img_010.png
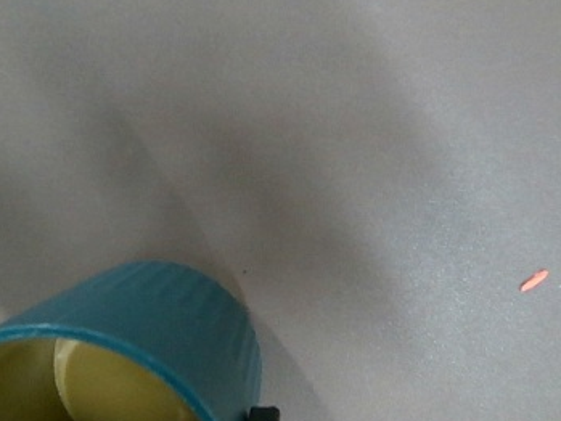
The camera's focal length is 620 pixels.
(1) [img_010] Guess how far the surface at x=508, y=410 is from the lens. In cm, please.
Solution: The estimated depth of the surface at x=508, y=410 from the camera is 22.3 cm.
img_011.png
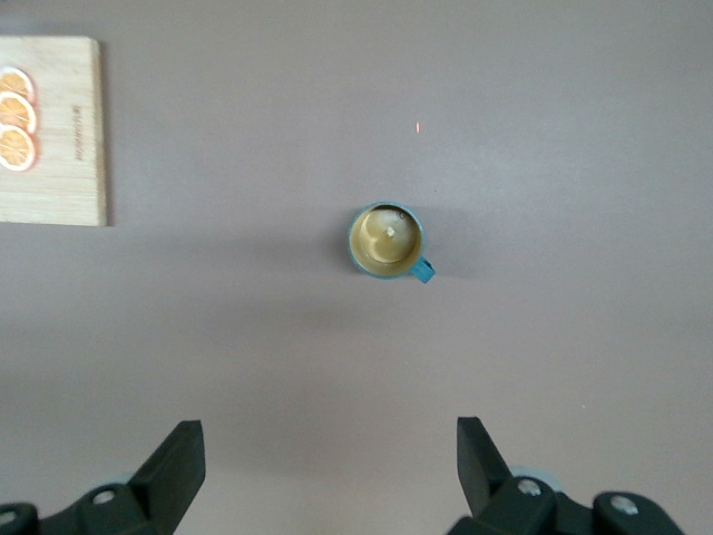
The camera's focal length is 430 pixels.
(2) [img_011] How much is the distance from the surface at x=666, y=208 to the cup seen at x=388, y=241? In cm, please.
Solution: The cup seen at x=388, y=241 lies at a distance from the surface at x=666, y=208 of about 33.2 cm.
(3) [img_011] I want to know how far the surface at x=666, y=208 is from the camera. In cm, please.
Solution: The surface at x=666, y=208 sits 50.6 cm from the camera.
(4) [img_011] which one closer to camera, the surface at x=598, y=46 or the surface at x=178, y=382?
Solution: Between the surface at x=598, y=46 and the surface at x=178, y=382, the lens is nearest to the surface at x=598, y=46.
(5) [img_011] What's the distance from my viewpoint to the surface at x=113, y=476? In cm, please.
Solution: The z-distance from the camera to the surface at x=113, y=476 is 64.6 cm.
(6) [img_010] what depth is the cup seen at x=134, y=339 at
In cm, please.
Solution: The cup seen at x=134, y=339 appears at a camera distance of 13.3 cm.
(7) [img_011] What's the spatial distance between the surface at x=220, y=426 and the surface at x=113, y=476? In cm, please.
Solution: The segment joining the surface at x=220, y=426 and the surface at x=113, y=476 has a length of 19.8 cm.
